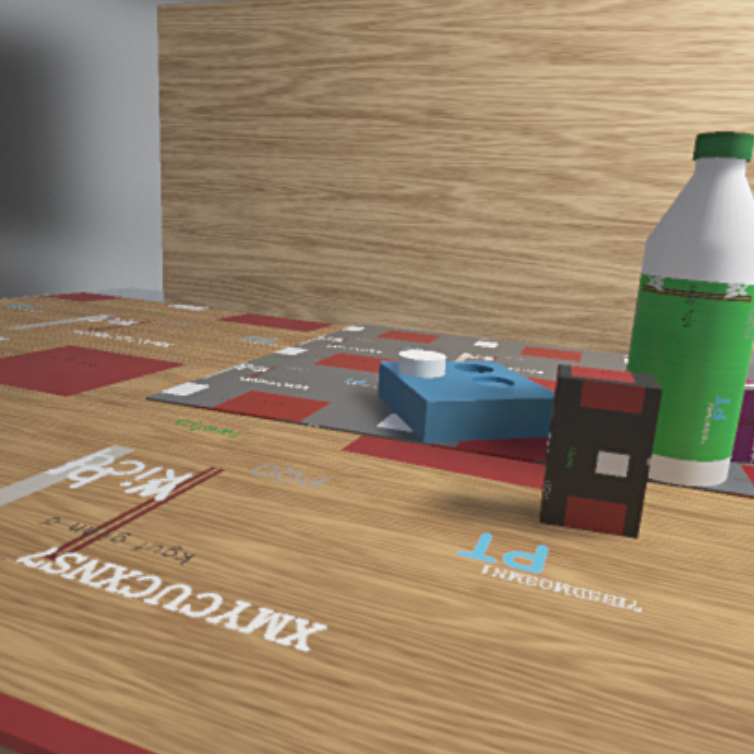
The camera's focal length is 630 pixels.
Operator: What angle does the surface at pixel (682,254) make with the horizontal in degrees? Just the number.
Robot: 90
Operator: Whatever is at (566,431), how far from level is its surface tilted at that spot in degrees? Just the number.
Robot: 90
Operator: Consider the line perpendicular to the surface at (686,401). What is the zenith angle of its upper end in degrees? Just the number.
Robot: 90
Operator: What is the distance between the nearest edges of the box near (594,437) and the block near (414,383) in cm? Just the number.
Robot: 8.9
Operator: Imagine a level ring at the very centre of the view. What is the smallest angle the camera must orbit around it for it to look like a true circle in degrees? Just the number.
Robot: 76
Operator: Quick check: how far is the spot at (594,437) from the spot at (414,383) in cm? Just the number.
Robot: 17.0
